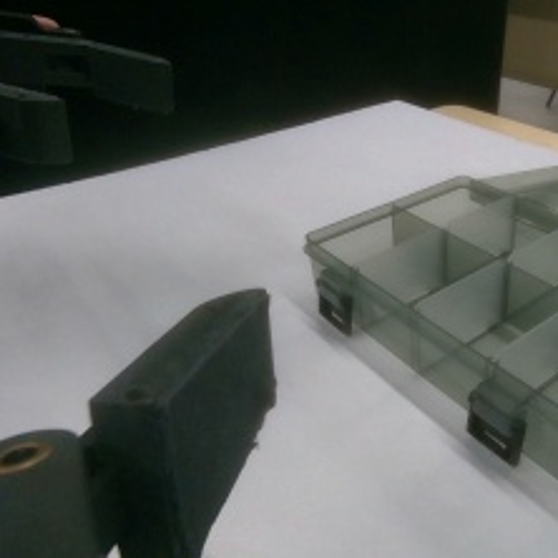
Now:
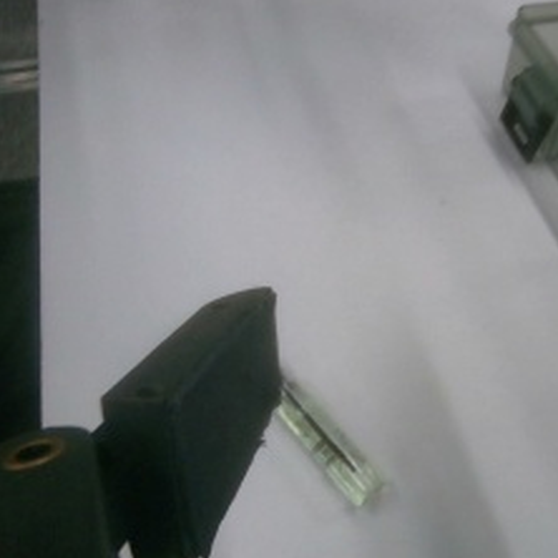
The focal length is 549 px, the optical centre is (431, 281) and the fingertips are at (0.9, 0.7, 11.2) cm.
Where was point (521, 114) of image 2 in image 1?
[331, 303]
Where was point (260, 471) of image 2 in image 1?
out of view
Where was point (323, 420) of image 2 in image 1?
out of view
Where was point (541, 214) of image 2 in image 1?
[369, 368]
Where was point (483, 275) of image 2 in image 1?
[335, 425]
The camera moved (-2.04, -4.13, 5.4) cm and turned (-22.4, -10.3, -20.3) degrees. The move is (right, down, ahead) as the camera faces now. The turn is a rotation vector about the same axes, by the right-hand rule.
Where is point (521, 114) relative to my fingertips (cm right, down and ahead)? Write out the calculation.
Same point in image 1: (331, 303)
Lens distortion: small
With the camera's turn undone = (331, 303) rotated by (22.4, 10.3, 20.3) degrees = (465, 64)
Shift in x = 465 − 521 = -56 px
Pixels from centre = 465 − 431 = 34 px
Depth = (focal length × move right − pixels from centre × move ahead) / shift = (549 × (-2.04) − 34 × 5.4) / (-56) = (-1119.96 − 183.6) / (-56) = -1303.56 / (-56) = 23.3 cm
Right of the camera = (x − centre x) × depth / focal length = (521 − 431) × 23.3 / 549 = 3.8 cm
Down from the camera = (y − centre y) × depth / focal length = (114 − 281) × 23.3 / 549 = -7.1 cm
From the fingertips = (right, down, depth) − fingertips = (3.8, -7.1, 23.3) − (0.9, 0.7, 11.2) = (2.9, -7.8, 12.1) cm
If I closed now, would that point be between the fingertips? no
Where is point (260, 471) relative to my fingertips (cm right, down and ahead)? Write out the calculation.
Same point in image 1: out of view, so can't triangulate
Depth by eye ≈ 15.8 cm
Right of the camera = (x − centre x) × depth / focal length = (260 − 431) × 15.8 / 549 = -4.9 cm
Down from the camera = (y − centre y) × depth / focal length = (471 − 281) × 15.8 / 549 = 5.5 cm
From the fingertips = (right, down, depth) − fingertips = (-4.9, 5.5, 15.8) − (0.9, 0.7, 11.2) = (-5.8, 4.8, 4.6) cm
If I closed now, would that point be between the fingertips? no
